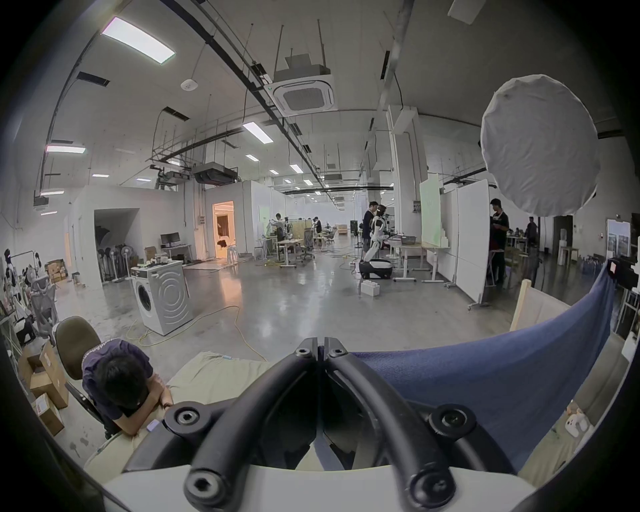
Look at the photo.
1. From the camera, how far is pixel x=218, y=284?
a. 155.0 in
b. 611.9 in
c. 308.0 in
a.
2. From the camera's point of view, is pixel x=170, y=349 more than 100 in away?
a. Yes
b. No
b.
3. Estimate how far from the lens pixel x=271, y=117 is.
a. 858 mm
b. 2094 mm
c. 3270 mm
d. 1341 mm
c.
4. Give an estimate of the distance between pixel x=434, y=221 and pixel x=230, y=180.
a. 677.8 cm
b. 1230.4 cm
a.
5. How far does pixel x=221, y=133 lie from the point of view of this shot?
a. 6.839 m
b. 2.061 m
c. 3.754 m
c.
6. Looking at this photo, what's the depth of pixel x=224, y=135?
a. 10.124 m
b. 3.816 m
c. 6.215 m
b.
